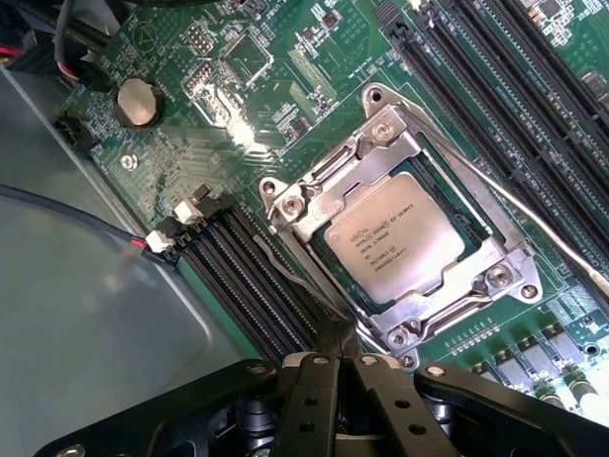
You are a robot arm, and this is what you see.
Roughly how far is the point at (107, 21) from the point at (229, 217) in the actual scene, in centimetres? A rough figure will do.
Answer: 12 centimetres
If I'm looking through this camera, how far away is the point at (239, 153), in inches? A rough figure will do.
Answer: 7 inches
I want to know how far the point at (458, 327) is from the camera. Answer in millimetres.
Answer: 158 millimetres
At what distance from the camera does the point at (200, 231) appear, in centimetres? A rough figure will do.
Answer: 17 centimetres
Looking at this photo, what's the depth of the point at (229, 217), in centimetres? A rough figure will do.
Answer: 17 centimetres
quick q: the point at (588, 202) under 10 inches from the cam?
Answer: yes
